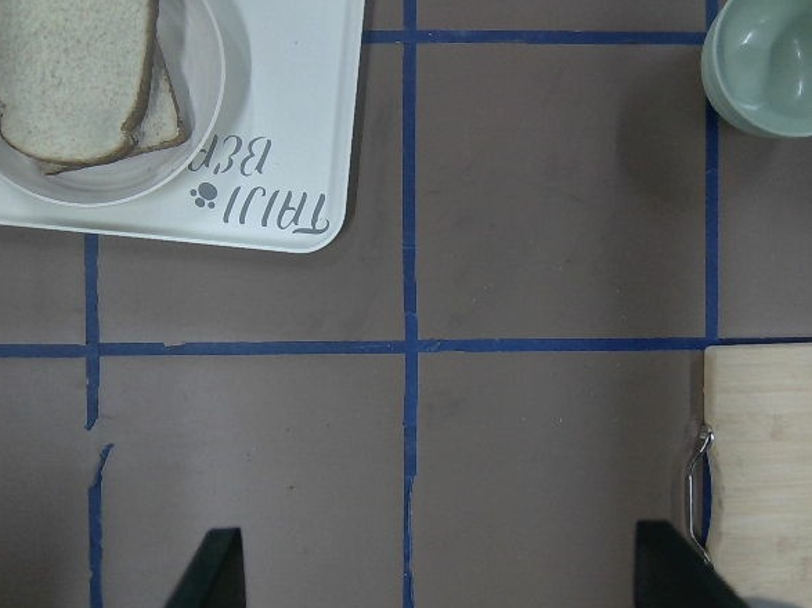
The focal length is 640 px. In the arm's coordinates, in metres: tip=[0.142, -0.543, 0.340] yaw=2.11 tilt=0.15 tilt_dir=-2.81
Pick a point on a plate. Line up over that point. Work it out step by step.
Plate: pixel (188, 33)
Going straight down, the gripper lands at: (392, 396)
Gap right in the picture ~ -0.148 m
Gap up in the picture ~ 0.277 m
Picture right, in the arm's axes = (cos(yaw), sin(yaw)) = (cos(2.11), sin(2.11)) = (-0.513, 0.858)
Picture up, in the arm's axes = (-sin(yaw), cos(yaw)) = (-0.858, -0.513)
Move = gap right * picture right + gap up * picture up = -0.148 * (-0.513, 0.858) + 0.277 * (-0.858, -0.513) = (-0.162, -0.269) m
Goal = tip + move = (0.142, -0.543) + (-0.162, -0.269) = (-0.020, -0.812) m
Distance to move = sqrt((-0.162)**2 + (-0.269)**2) = 0.314 m
Lined up before moving (within 0.02 m)? 0.314 >= 0.02, so no
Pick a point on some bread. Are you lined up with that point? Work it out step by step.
Bread: pixel (72, 36)
Going straight down, the gripper lands at: (392, 396)
Gap right in the picture ~ -0.214 m
Gap up in the picture ~ 0.255 m
Picture right, in the arm's axes = (cos(yaw), sin(yaw)) = (cos(2.11), sin(2.11)) = (-0.513, 0.858)
Picture up, in the arm's axes = (-sin(yaw), cos(yaw)) = (-0.858, -0.513)
Move = gap right * picture right + gap up * picture up = -0.214 * (-0.513, 0.858) + 0.255 * (-0.858, -0.513) = (-0.109, -0.314) m
Goal = tip + move = (0.142, -0.543) + (-0.109, -0.314) = (0.033, -0.857) m
Distance to move = sqrt((-0.109)**2 + (-0.314)**2) = 0.332 m
Lined up (within 0.02 m)? 0.332 >= 0.02, so no
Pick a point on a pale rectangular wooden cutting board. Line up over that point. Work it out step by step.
Pale rectangular wooden cutting board: pixel (764, 390)
Going straight down, the gripper lands at: (392, 396)
Gap right in the picture ~ 0.284 m
Gap up in the picture ~ 0.000 m
Picture right, in the arm's axes = (cos(yaw), sin(yaw)) = (cos(2.11), sin(2.11)) = (-0.513, 0.858)
Picture up, in the arm's axes = (-sin(yaw), cos(yaw)) = (-0.858, -0.513)
Move = gap right * picture right + gap up * picture up = 0.284 * (-0.513, 0.858) + 0.000 * (-0.858, -0.513) = (-0.146, 0.244) m
Goal = tip + move = (0.142, -0.543) + (-0.146, 0.244) = (-0.004, -0.299) m
Distance to move = sqrt((-0.146)**2 + 0.244**2) = 0.284 m
Lined up before moving (within 0.02 m)? 0.284 >= 0.02, so no
